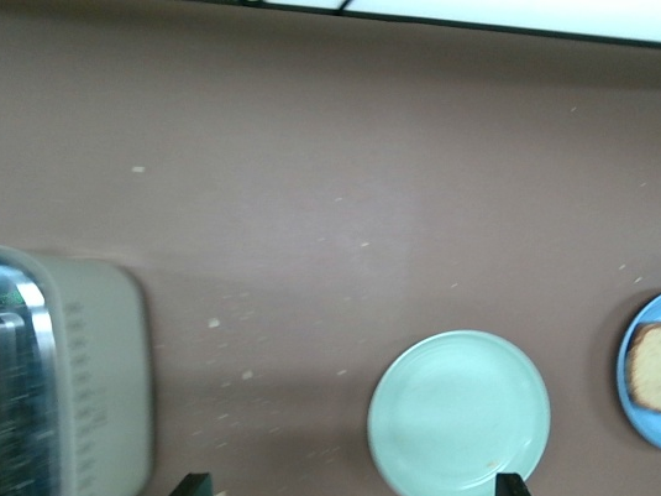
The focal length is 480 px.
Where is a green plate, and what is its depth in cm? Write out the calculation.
Pixel: (460, 407)
Edge pixels: (384, 478), (531, 363)
Size in pixels = sqrt((531 - 384)^2 + (478 - 363)^2) = 187 px
True size: about 20.3 cm
Distance from the camera = focal length * true size / size in pixels = 480 * 20.3 / 187 = 52.1 cm
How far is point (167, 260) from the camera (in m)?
0.501
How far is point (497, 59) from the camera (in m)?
0.541
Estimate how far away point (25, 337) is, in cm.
31.9
